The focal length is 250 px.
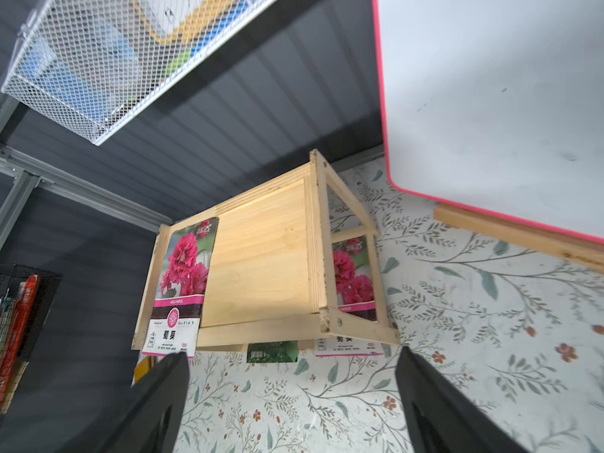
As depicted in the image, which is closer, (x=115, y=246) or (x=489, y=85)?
(x=489, y=85)

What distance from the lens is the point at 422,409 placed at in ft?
0.295

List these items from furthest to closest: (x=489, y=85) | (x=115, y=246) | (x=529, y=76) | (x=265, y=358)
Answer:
(x=115, y=246)
(x=265, y=358)
(x=489, y=85)
(x=529, y=76)

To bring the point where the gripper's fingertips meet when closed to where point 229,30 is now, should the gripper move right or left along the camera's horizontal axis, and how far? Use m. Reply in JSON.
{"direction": "left", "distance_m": 0.069}

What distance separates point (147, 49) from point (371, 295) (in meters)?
0.421

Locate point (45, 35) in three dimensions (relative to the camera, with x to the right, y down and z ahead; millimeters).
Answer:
(-266, -184, 251)

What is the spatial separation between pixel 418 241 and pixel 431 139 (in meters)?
0.160

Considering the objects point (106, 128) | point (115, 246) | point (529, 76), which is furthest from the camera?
point (115, 246)

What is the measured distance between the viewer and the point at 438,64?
0.903 ft

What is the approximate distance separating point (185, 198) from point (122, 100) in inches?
19.01

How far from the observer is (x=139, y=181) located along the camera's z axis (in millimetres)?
706

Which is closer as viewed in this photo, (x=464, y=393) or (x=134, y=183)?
(x=464, y=393)

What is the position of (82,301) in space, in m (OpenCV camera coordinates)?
(-0.601, 0.191, 0.678)

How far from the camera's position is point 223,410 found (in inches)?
20.20

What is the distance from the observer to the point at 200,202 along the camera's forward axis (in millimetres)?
807

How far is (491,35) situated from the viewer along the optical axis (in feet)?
0.765

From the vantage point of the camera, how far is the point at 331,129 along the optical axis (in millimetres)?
530

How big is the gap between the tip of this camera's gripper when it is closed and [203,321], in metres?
0.266

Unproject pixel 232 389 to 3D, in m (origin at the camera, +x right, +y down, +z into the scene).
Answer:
(-0.143, 0.308, 0.518)

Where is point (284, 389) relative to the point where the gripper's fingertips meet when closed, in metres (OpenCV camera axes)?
(-0.031, 0.224, 0.365)

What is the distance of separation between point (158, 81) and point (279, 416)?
1.681 feet

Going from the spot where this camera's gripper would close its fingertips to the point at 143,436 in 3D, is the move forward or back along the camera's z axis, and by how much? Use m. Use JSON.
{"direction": "back", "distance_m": 0.032}

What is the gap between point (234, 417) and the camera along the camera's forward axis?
0.493m

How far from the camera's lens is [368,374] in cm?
39.6

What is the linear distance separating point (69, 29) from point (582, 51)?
468 millimetres

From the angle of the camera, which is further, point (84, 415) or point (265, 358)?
point (84, 415)

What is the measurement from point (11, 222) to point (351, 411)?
2.720 feet
